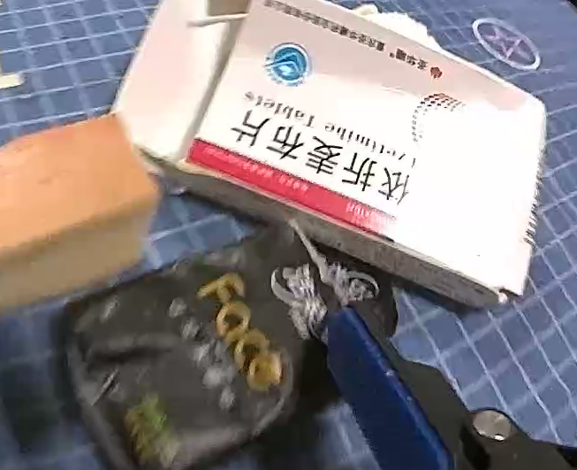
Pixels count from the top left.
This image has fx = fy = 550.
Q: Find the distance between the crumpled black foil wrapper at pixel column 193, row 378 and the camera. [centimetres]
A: 11.3
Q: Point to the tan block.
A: column 47, row 205
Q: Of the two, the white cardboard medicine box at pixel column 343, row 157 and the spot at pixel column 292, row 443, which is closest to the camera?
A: spot at pixel column 292, row 443
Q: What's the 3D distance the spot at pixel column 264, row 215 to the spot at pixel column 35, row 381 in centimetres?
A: 7.7
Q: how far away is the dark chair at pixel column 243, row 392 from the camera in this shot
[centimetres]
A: Not in the image.
